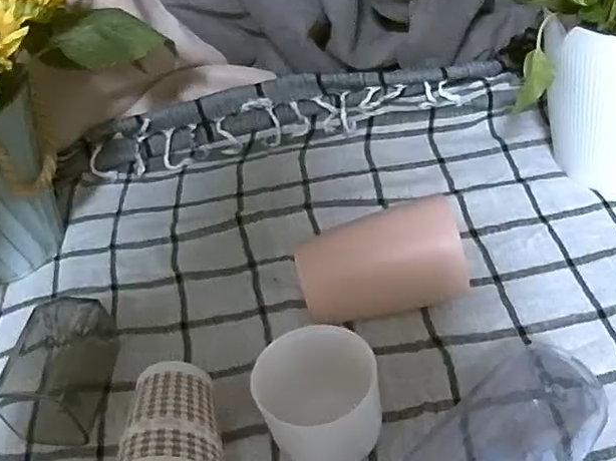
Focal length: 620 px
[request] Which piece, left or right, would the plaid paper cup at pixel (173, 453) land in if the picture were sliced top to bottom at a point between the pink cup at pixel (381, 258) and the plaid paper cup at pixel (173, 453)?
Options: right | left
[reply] left
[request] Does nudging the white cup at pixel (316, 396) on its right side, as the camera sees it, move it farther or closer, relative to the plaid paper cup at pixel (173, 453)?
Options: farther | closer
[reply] closer
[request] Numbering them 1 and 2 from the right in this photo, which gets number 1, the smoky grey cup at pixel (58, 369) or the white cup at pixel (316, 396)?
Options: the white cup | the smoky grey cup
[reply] the white cup
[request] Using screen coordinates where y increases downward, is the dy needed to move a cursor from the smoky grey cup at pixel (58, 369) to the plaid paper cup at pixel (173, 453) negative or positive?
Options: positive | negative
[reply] positive
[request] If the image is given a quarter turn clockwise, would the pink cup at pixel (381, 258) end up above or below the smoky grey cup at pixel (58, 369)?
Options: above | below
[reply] below
